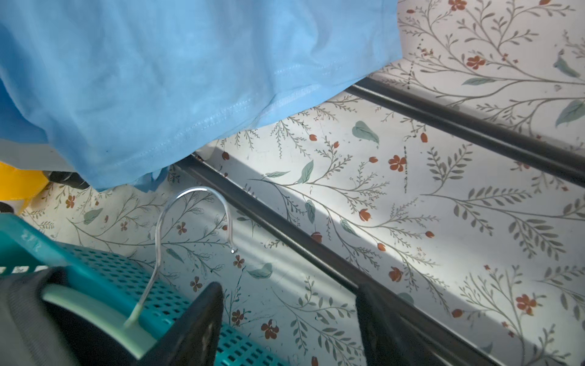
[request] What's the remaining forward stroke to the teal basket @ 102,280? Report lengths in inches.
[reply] I'd say 1.3 inches.
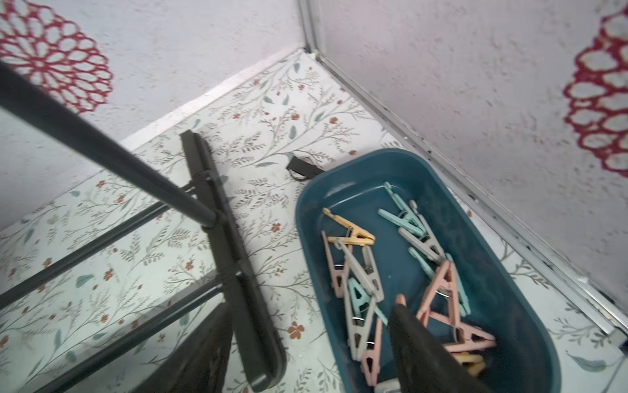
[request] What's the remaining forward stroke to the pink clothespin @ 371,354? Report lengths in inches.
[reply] I'd say 2.7 inches.
